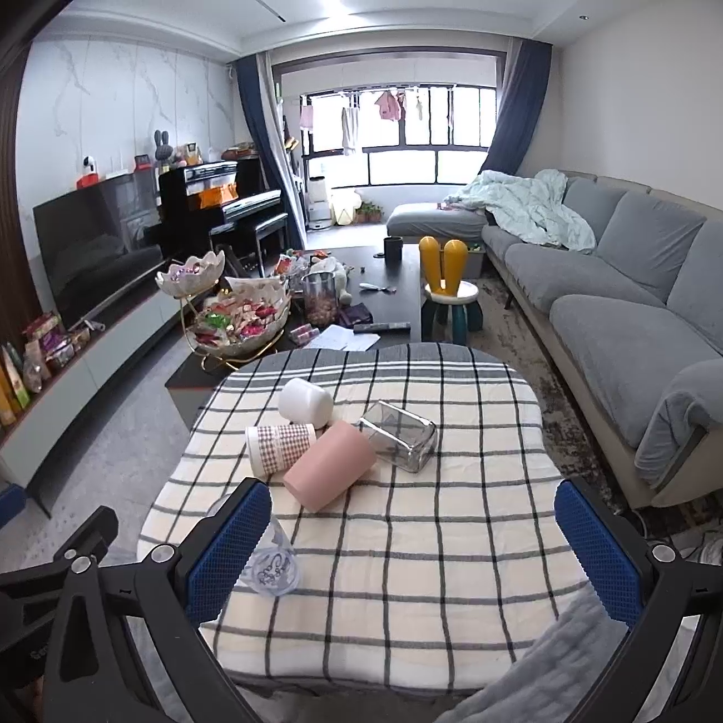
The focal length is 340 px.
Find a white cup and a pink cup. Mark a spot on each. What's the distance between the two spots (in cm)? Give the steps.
White cup: at (303, 402), depth ≈ 48.1 cm
Pink cup: at (341, 455), depth ≈ 39.5 cm
Gap in the image plane ≈ 9.3 cm
Depth gap = 48.1 - 39.5 = 8.6 cm
Distance = √(gap in the image plane² + depth gap²) = √(9.3² + 8.6²) = 12.7 cm
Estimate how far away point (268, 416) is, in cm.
53.4
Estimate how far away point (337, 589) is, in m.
0.31
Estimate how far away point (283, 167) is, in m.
2.81
